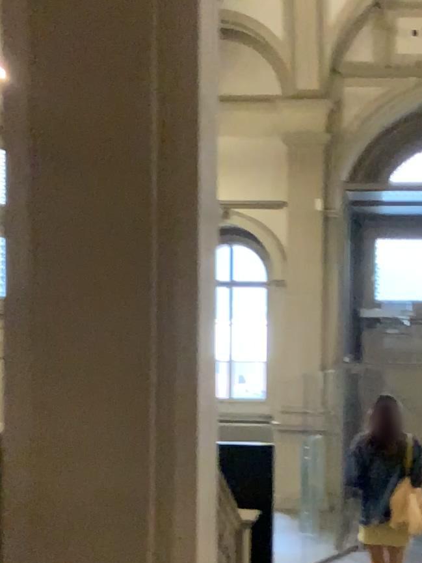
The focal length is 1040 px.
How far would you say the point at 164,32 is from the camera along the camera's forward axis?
4.71 meters

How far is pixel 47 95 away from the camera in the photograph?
4691 mm

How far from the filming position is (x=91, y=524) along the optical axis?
4.59 metres

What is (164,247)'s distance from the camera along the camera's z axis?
184 inches

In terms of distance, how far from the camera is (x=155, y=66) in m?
4.68

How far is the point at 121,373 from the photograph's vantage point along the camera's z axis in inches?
181

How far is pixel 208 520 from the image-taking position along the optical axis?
4844 mm

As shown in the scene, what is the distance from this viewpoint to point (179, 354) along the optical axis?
15.4ft

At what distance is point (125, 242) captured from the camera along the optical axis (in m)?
4.61
